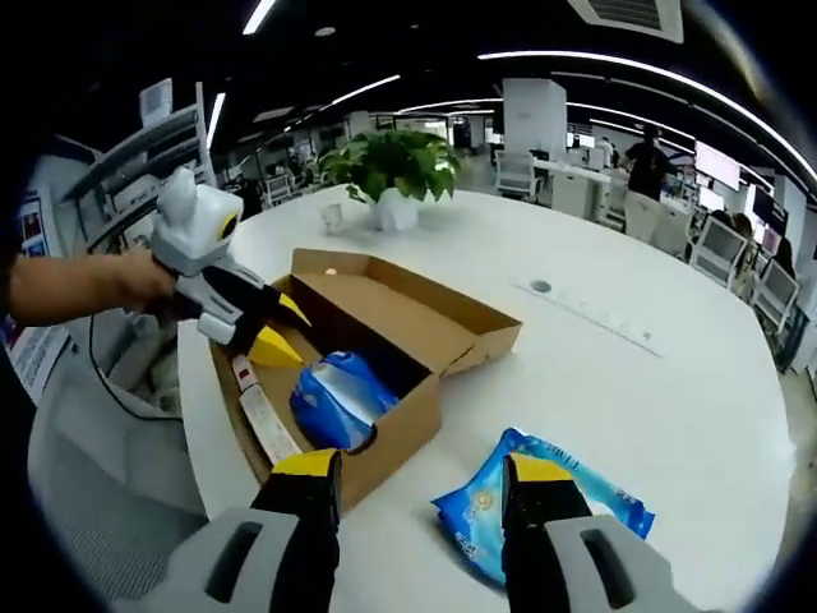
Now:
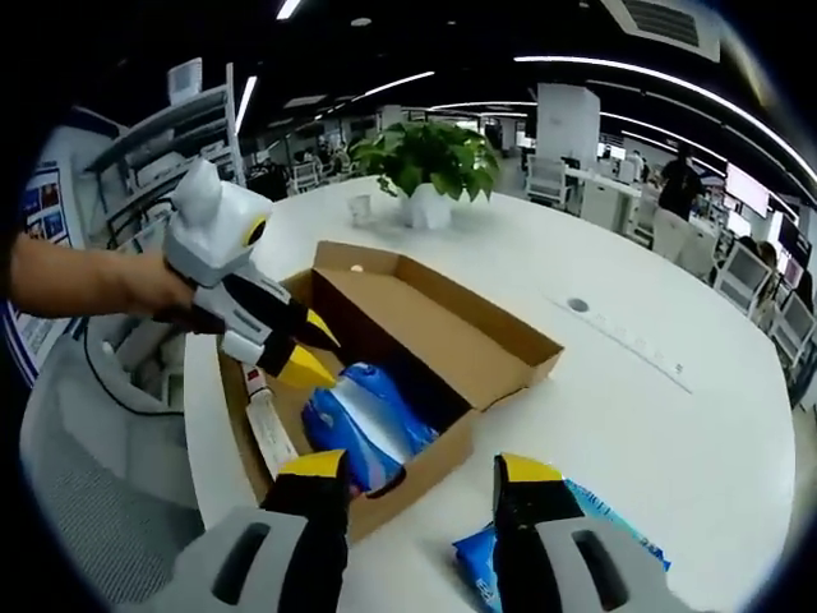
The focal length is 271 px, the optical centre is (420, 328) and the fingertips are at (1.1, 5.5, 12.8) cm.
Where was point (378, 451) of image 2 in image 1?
[357, 421]
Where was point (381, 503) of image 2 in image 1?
[361, 464]
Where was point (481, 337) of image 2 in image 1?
[447, 322]
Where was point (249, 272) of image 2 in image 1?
[227, 263]
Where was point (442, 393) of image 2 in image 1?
[407, 366]
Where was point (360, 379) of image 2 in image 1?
[339, 364]
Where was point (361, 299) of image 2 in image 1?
[337, 297]
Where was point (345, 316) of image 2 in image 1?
[322, 311]
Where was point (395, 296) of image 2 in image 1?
[367, 294]
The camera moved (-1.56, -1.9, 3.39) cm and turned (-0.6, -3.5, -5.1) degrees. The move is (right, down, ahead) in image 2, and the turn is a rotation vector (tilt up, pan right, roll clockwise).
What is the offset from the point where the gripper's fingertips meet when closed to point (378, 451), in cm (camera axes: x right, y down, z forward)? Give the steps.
Match in image 1: (357, 421)
Lens distortion: too large to triangulate
Depth ≈ 17.7 cm
Right of the camera ≈ -3.0 cm
Down from the camera ≈ 8.7 cm
Offset = (right, down, depth) - fingertips = (-3.0, 8.7, 17.7) - (1.1, 5.5, 12.8) = (-4.1, 3.2, 4.9) cm
Between the fingers? no
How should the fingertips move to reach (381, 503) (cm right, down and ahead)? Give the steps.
Match in image 1: (361, 464)
Lens distortion: too large to triangulate
Depth ≈ 14.5 cm
Right of the camera ≈ -2.5 cm
Down from the camera ≈ 11.1 cm
Offset = (right, down, depth) - fingertips = (-2.5, 11.1, 14.5) - (1.1, 5.5, 12.8) = (-3.6, 5.6, 1.7) cm
Between the fingers? no
